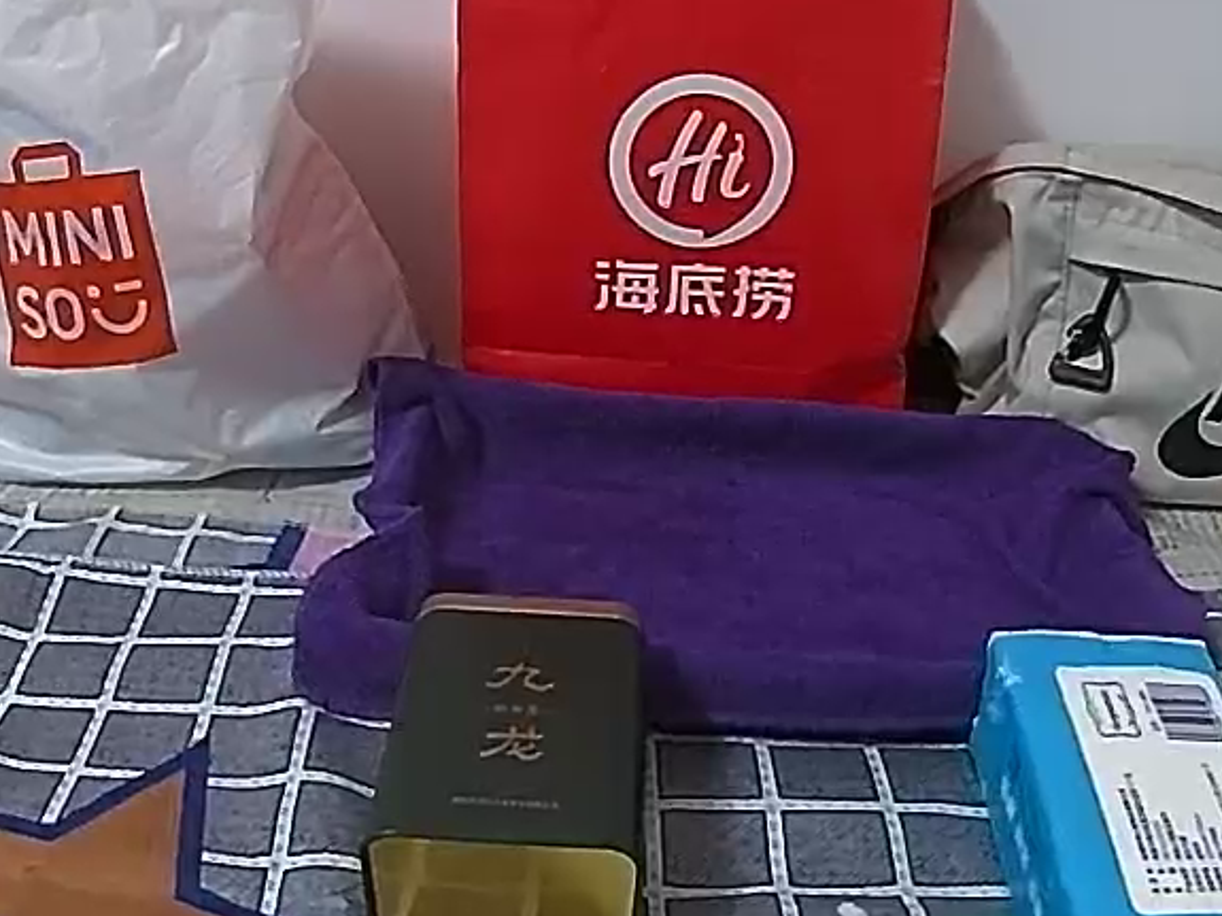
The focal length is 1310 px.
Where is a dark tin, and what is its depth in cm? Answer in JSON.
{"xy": [513, 789], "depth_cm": 37.1}
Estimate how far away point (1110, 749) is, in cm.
40.5
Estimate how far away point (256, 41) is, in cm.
49.3
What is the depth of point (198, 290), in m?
0.53
